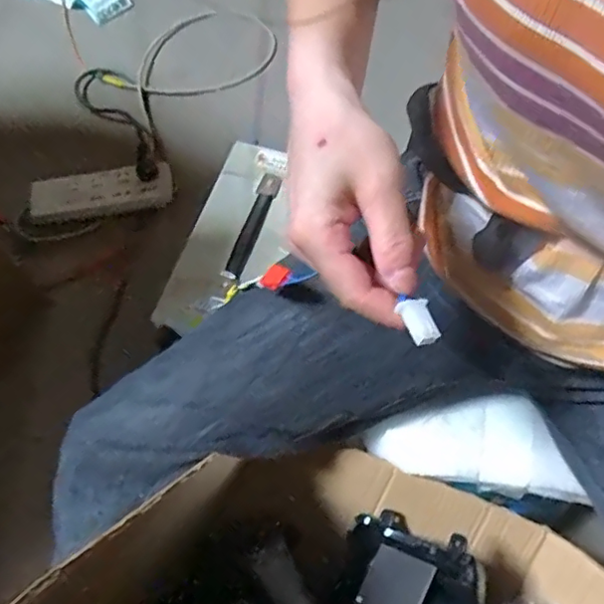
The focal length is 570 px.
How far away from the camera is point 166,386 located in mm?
427

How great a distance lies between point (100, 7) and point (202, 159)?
41.7cm

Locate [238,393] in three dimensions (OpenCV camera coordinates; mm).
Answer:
(-48, 69, 425)

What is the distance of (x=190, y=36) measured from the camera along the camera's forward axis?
1.166 meters

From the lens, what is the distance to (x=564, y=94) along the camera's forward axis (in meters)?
0.263

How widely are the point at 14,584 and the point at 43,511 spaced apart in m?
0.115

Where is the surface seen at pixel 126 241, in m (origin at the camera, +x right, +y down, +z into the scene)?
(-0.289, -0.099, 0.950)

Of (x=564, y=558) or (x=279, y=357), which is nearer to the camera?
(x=279, y=357)

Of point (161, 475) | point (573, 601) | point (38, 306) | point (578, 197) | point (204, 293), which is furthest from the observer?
point (38, 306)

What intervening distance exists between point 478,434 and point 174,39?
0.998m

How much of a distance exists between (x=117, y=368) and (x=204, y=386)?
59.8 cm

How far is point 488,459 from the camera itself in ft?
1.632

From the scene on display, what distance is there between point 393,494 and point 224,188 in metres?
0.480

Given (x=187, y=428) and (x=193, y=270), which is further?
(x=193, y=270)

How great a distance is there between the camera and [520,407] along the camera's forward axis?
0.512 meters

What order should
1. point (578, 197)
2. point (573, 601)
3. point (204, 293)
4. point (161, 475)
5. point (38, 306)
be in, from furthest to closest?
point (38, 306), point (204, 293), point (573, 601), point (161, 475), point (578, 197)

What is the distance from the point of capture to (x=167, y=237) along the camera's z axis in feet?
3.299

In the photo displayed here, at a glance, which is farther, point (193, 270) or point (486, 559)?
point (193, 270)

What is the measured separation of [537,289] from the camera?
0.369 m

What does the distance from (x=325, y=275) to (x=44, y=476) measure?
855 millimetres

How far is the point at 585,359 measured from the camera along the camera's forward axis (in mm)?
375

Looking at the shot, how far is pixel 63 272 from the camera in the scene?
34.86 inches

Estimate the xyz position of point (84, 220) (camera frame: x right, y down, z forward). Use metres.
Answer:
(-0.342, -0.127, 0.907)
